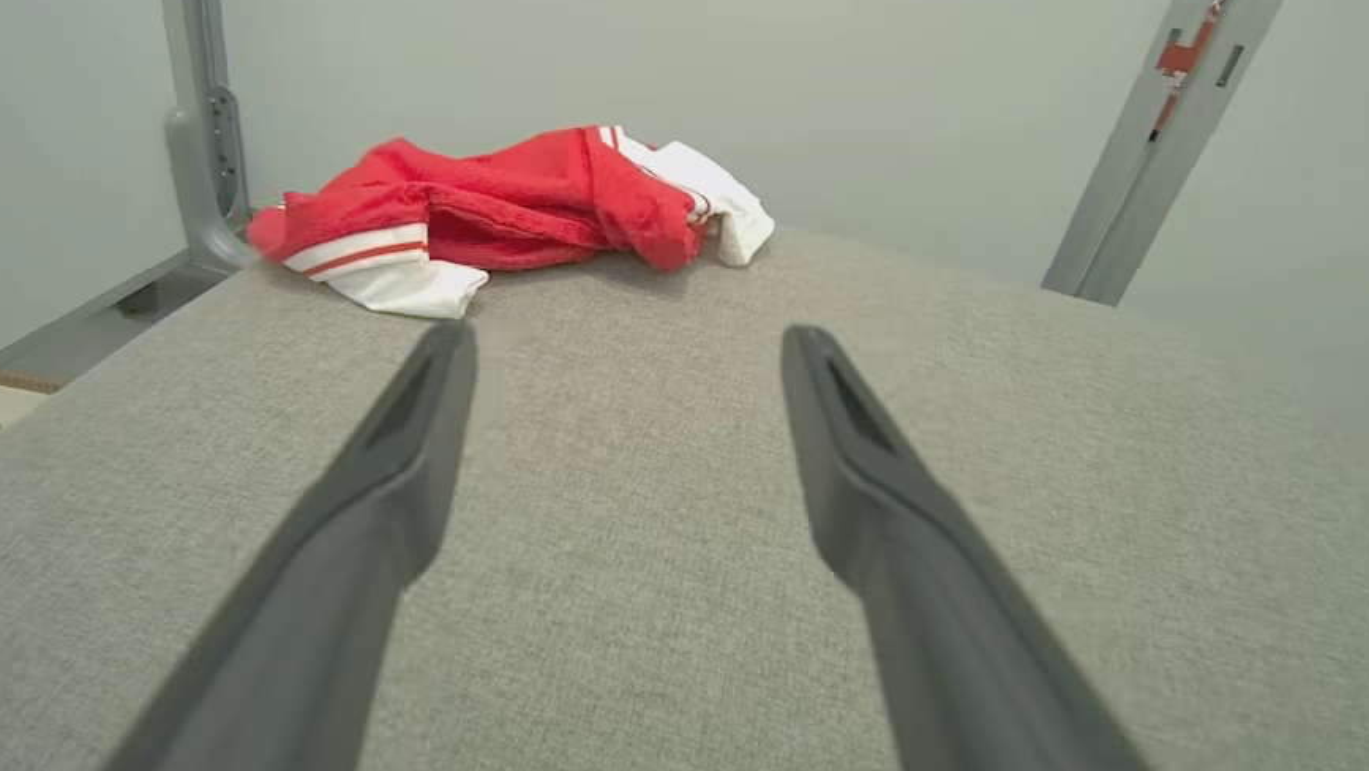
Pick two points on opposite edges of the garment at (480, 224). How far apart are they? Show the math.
True span ~ 27.9 cm
Endpoints: (250, 240), (760, 205)
Span in the image = sqrt((760 - 250)**2 + (240 - 205)**2) = 511 px
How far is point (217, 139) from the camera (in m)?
0.954
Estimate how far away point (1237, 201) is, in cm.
67.2
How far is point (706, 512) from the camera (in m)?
0.270
